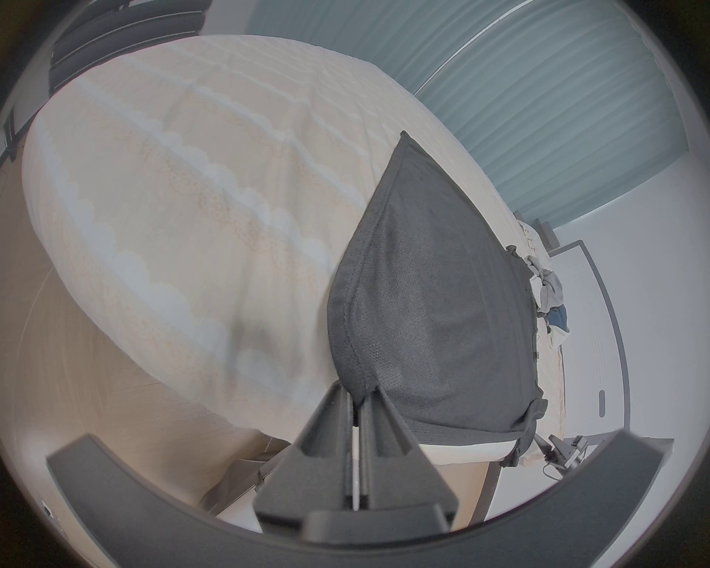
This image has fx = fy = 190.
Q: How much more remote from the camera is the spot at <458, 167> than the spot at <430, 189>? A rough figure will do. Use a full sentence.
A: The depth of the spot at <458, 167> exceeds that of the spot at <430, 189> by 219 millimeters.
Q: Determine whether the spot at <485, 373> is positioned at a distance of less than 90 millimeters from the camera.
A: No
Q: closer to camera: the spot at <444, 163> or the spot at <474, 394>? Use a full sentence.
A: Between the spot at <444, 163> and the spot at <474, 394>, the one that comes first in depth is the spot at <474, 394>.
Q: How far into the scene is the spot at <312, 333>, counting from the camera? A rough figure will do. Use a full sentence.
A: Along the camera's viewing axis, the spot at <312, 333> is 104 millimeters out.
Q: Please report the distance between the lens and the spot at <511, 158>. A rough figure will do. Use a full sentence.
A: The estimated depth of the spot at <511, 158> from the camera is 1082 millimeters.
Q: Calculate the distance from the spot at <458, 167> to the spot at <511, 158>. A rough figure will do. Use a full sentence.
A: distance from the spot at <458, 167> to the spot at <511, 158> is roughly 1302 millimeters
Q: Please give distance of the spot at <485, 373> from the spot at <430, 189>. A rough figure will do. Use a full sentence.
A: The spot at <430, 189> lies at a distance from the spot at <485, 373> of about 263 millimeters.
